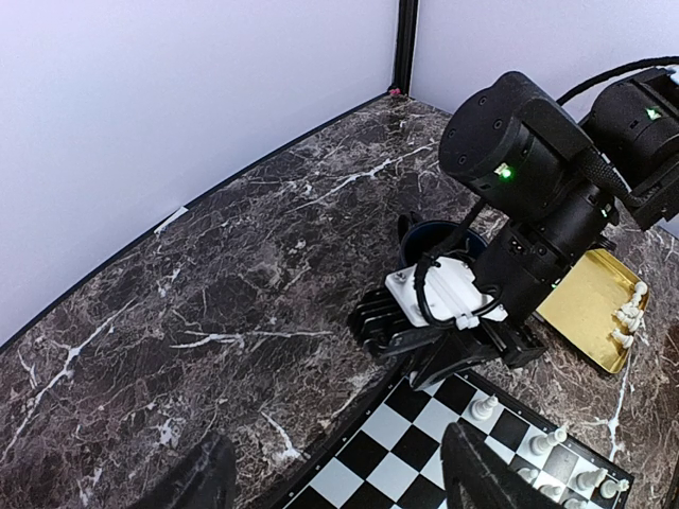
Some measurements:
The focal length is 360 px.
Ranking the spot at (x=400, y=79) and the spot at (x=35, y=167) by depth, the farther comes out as the spot at (x=400, y=79).
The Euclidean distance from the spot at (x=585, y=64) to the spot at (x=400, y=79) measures 41 cm.
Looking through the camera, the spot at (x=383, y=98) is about 71 cm away.
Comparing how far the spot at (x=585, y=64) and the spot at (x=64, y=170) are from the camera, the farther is the spot at (x=585, y=64).
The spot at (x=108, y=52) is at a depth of 31 cm.
